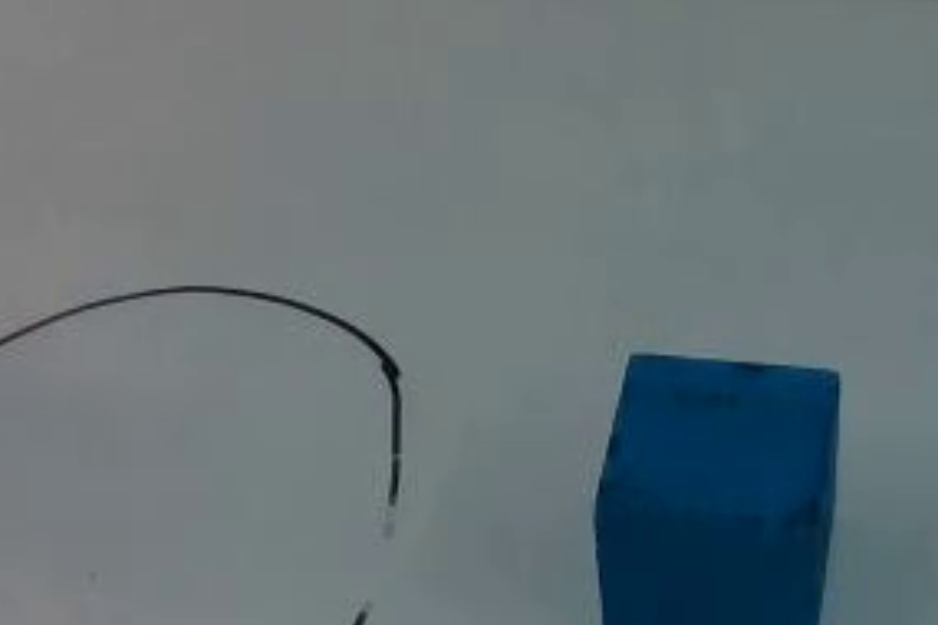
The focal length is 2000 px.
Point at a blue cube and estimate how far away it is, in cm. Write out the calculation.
Location: (715, 501)
Endpoints: (597, 497), (830, 516)
Apparent size = sqrt((830 - 597)^2 + (516 - 497)^2) = 234 px
Actual size: about 5.1 cm
Depth = focal length * actual size / apparent size = 2000 * 5.1 / 234 = 43.6 cm
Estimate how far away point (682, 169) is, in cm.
58.5
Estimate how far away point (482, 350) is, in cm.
53.9
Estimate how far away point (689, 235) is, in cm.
56.6
